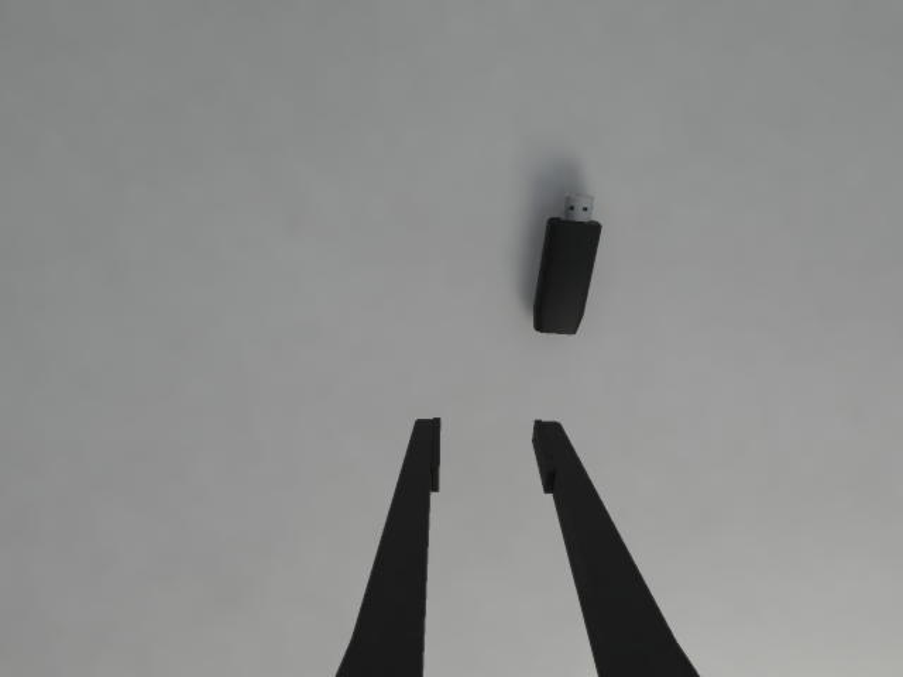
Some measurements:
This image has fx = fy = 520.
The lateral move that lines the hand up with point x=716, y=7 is 5.7 cm to the right.
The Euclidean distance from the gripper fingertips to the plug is 5.8 cm.
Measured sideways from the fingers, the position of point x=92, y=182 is 10.5 cm to the left.
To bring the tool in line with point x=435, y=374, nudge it left.
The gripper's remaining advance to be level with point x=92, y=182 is 5.4 cm.
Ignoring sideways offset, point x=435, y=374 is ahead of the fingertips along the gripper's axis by 5.5 cm.
